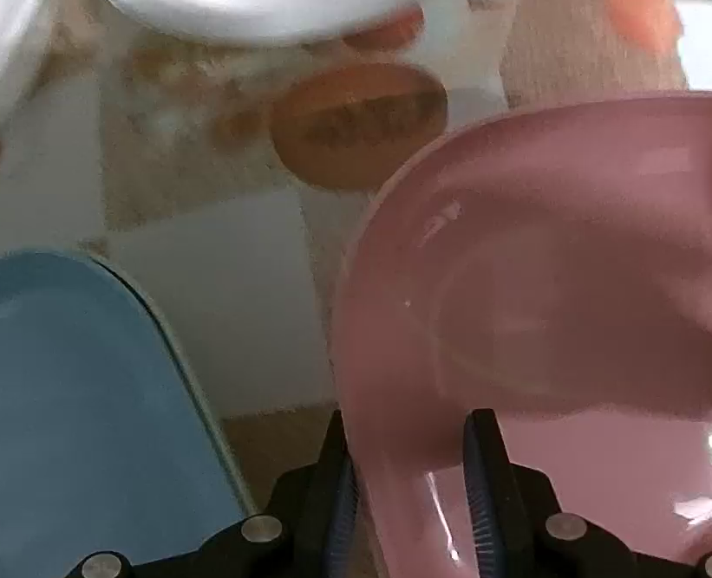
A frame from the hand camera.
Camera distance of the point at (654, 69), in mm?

The point at (654, 69) sits about 153 millimeters away.

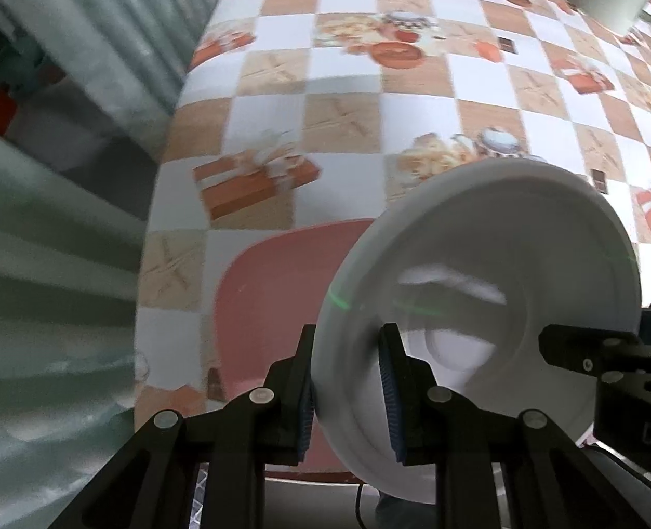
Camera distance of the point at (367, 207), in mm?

The point at (367, 207) sits about 226 millimeters away.

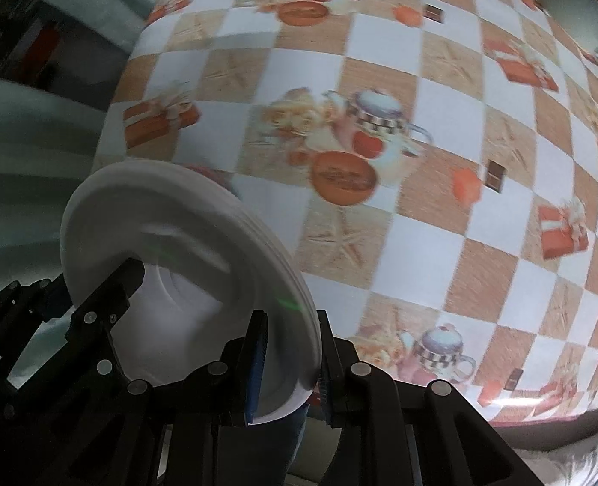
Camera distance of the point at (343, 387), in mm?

The point at (343, 387) sits about 71 millimeters away.

